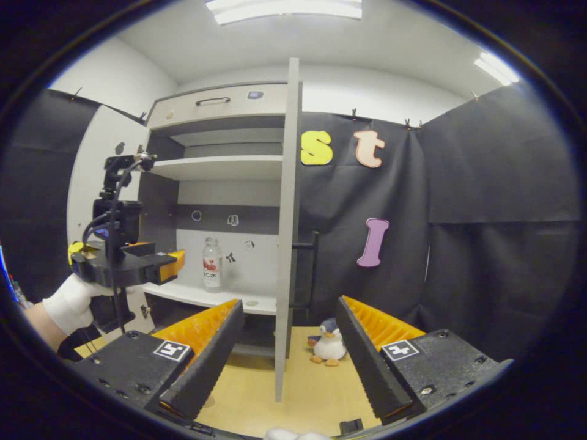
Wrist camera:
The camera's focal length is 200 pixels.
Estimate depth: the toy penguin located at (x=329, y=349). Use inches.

23.2 in

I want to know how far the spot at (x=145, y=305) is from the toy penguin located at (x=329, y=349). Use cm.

69.9 cm

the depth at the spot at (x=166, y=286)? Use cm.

51.2 cm

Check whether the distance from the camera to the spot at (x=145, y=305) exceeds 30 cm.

yes

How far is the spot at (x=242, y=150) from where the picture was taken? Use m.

0.724 m

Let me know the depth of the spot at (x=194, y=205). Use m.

0.746 m

